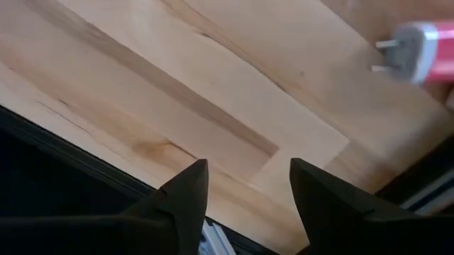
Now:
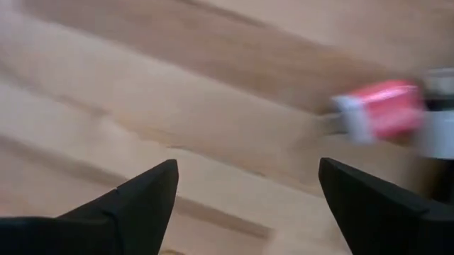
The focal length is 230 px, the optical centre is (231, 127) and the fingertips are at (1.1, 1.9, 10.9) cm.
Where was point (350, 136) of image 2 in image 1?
[399, 72]
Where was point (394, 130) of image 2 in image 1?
[444, 79]
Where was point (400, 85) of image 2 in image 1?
out of view
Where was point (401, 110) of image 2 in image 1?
out of view
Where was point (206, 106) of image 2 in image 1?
out of view
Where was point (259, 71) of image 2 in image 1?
out of view
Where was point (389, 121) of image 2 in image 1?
[445, 67]
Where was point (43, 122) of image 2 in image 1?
out of view
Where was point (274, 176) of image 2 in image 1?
[300, 95]
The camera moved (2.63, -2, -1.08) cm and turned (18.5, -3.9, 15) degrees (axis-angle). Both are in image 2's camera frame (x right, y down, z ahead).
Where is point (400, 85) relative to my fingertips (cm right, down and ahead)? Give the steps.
In image 1: out of view, so can't triangulate
Estimated depth ≈ 12.8 cm
Right of the camera = (x - centre x) * depth / focal length = (400 - 231) * 12.8 / 230 = 9.4 cm
Down from the camera = (y - centre y) * depth / focal length = (85 - 127) * 12.8 / 230 = -2.3 cm
From the fingertips = (right, down, depth) - fingertips = (9.4, -2.3, 12.8) - (1.1, 1.9, 10.9) = (8.3, -4.2, 1.9) cm
Between the fingers? no
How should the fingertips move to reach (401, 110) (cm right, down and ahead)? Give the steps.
In image 1: out of view, so can't triangulate
Estimated depth ≈ 12.7 cm
Right of the camera = (x - centre x) * depth / focal length = (401 - 231) * 12.7 / 230 = 9.4 cm
Down from the camera = (y - centre y) * depth / focal length = (110 - 127) * 12.7 / 230 = -0.9 cm
From the fingertips = (right, down, depth) - fingertips = (9.4, -0.9, 12.7) - (1.1, 1.9, 10.9) = (8.3, -2.8, 1.8) cm
Between the fingers? no
